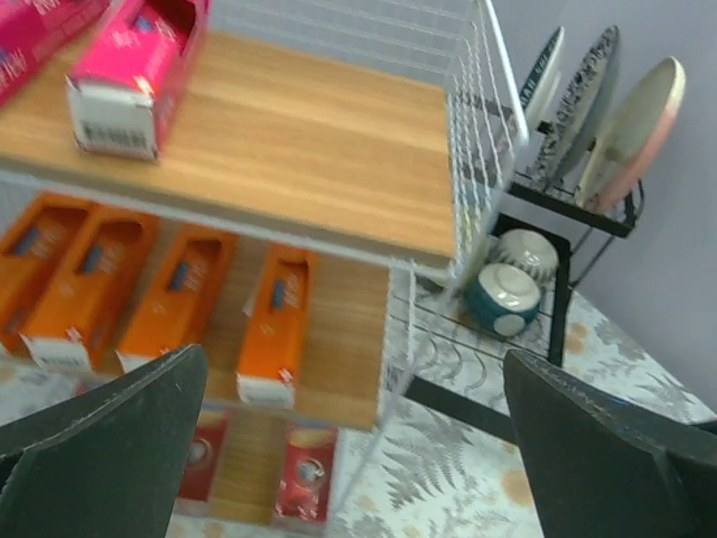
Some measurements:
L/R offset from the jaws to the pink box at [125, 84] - Left: 0.10 meters
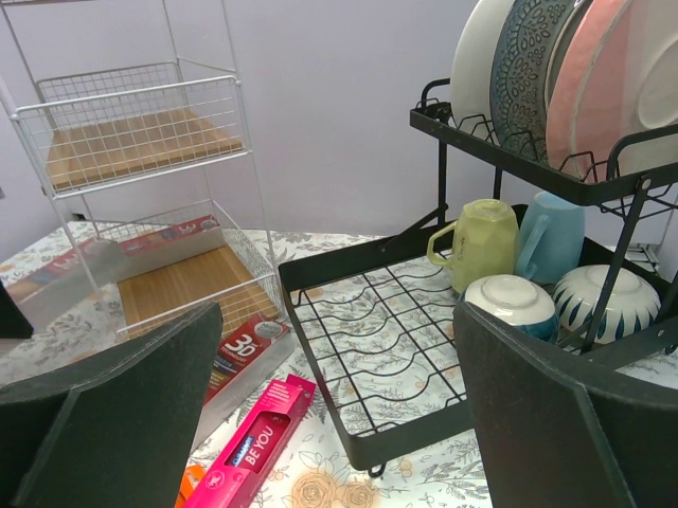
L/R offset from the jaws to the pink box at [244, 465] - Left: 0.08 meters
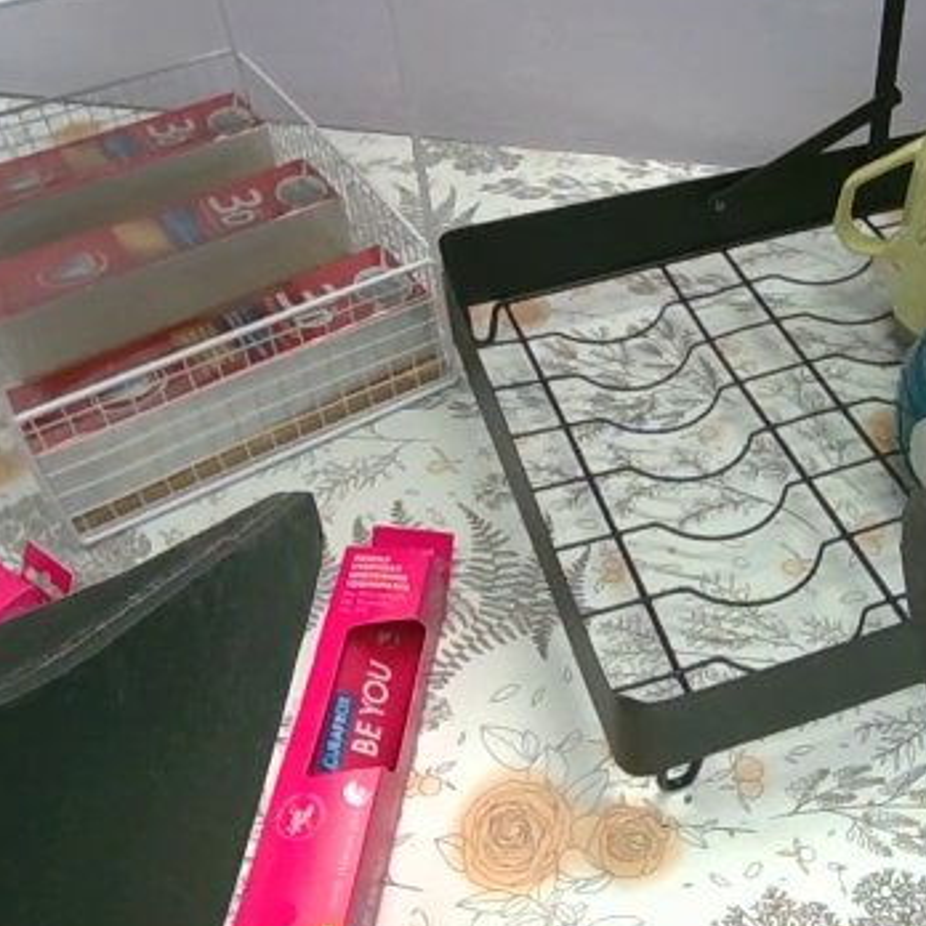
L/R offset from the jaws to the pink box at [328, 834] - Left: 0.09 meters
